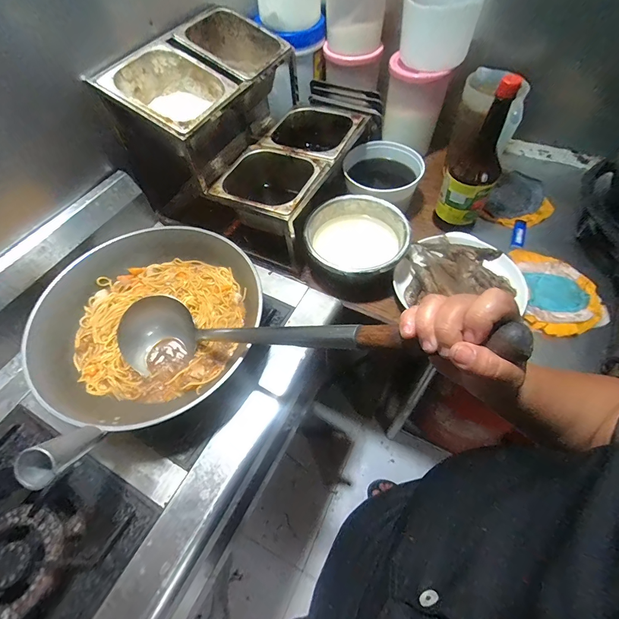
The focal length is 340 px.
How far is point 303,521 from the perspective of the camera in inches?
45.09

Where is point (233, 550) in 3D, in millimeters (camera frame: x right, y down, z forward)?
(-244, 770, 1089)

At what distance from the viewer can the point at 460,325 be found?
242mm

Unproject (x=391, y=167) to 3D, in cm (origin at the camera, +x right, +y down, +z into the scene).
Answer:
(19.2, -33.2, 79.6)

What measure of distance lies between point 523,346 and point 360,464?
1.135 metres

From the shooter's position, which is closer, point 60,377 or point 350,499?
point 60,377

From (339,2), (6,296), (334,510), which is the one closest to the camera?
(6,296)

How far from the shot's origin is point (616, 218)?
0.642 metres

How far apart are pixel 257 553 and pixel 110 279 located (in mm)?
987

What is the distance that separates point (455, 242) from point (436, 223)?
95 millimetres

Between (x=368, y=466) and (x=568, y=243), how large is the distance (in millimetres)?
930

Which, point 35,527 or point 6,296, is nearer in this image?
point 35,527

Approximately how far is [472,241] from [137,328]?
62.6 centimetres

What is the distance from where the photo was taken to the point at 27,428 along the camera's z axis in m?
0.522

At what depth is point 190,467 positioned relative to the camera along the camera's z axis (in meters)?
0.475

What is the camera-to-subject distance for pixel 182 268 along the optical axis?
24.30 inches

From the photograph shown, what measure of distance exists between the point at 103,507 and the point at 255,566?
0.831 metres

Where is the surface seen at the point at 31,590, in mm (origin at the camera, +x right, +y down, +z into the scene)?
(-349, 352, 428)

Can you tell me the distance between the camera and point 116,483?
1.540ft

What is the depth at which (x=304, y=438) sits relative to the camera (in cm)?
125.8

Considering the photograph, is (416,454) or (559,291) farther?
(416,454)

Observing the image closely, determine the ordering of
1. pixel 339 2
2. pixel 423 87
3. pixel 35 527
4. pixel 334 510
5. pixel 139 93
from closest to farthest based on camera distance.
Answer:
pixel 35 527, pixel 139 93, pixel 423 87, pixel 339 2, pixel 334 510

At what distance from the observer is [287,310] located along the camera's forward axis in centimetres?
60.5
